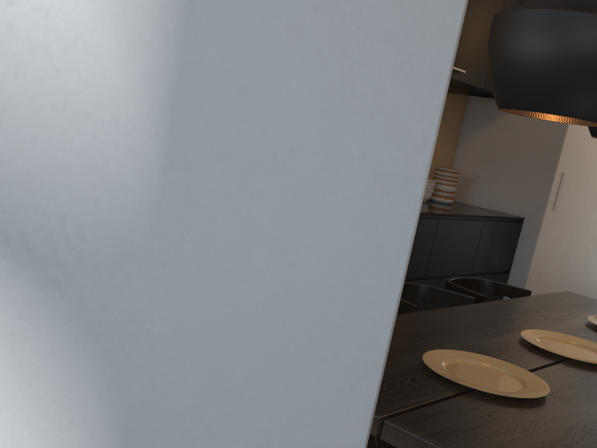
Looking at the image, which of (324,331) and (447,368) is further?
(447,368)

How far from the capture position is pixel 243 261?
0.73ft

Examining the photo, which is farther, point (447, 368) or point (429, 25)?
point (447, 368)

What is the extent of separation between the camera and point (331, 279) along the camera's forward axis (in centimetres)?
26

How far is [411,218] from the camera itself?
288mm

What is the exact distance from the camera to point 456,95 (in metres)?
5.75

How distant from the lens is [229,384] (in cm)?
23

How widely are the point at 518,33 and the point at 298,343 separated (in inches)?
66.4

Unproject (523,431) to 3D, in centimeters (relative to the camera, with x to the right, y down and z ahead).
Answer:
(53, 49, 167)

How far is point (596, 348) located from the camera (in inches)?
102

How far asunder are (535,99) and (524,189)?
3.95 meters

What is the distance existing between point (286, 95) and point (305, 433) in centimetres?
13

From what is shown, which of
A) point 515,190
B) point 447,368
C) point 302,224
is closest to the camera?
point 302,224

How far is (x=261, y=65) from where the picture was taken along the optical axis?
0.21 m

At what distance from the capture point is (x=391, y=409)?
1649 millimetres

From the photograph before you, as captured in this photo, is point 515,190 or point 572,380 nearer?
point 572,380

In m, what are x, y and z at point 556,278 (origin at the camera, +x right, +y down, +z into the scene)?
(2.13, 0.45, 5.97)

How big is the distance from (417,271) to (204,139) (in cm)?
445

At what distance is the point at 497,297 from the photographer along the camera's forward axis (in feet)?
18.2

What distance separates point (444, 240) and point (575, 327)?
71.9 inches

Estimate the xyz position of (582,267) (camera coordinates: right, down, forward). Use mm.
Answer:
(2491, 391, 6363)

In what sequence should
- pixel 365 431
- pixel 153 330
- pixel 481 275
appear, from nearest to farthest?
1. pixel 153 330
2. pixel 365 431
3. pixel 481 275

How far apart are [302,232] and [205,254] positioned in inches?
1.7
